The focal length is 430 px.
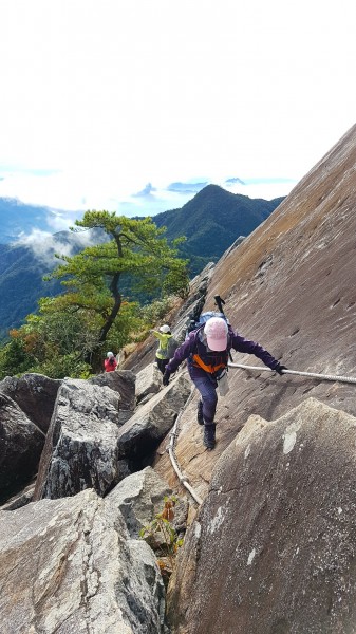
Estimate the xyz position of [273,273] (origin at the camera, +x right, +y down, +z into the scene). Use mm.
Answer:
(2817, -1299, 12625)

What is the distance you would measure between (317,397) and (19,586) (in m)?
4.07

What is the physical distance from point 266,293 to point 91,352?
2039cm

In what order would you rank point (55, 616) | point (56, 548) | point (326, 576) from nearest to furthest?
point (326, 576)
point (55, 616)
point (56, 548)

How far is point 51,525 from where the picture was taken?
16.6ft

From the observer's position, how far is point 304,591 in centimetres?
328

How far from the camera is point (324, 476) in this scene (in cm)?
356

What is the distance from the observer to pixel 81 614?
3.78 m

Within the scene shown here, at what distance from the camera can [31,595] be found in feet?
14.0

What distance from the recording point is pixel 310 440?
3.88m

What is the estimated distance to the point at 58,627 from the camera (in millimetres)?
3758

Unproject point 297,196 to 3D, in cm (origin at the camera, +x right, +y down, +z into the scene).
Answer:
(498, -504, 1777)

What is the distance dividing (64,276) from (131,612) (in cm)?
2737

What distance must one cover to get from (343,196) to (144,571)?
999cm

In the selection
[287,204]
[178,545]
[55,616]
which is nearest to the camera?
[55,616]

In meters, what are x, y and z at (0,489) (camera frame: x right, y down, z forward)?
(-4.49, 4.37, 10.79)

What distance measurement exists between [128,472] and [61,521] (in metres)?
4.32

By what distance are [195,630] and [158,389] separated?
10398 millimetres

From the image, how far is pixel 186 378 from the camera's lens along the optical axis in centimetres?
1159

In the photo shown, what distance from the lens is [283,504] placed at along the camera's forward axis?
12.6 feet

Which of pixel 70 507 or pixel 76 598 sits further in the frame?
pixel 70 507

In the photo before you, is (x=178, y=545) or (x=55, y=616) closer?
(x=55, y=616)

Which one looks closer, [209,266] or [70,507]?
[70,507]
